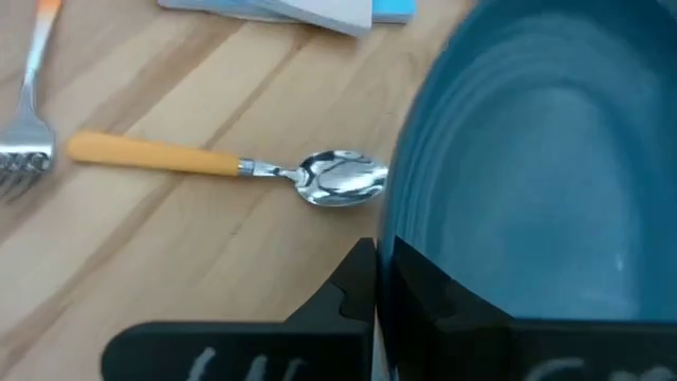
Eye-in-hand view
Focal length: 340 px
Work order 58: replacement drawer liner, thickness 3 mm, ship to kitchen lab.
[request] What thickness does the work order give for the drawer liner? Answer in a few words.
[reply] 3 mm
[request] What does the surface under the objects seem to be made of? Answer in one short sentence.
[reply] It seems to be made of wood.
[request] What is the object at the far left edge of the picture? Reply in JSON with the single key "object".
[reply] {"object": "fork"}
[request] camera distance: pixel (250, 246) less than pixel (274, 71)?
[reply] yep
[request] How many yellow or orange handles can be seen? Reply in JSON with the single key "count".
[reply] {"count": 2}
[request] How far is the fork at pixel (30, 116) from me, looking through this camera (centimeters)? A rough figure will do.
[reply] 19 cm
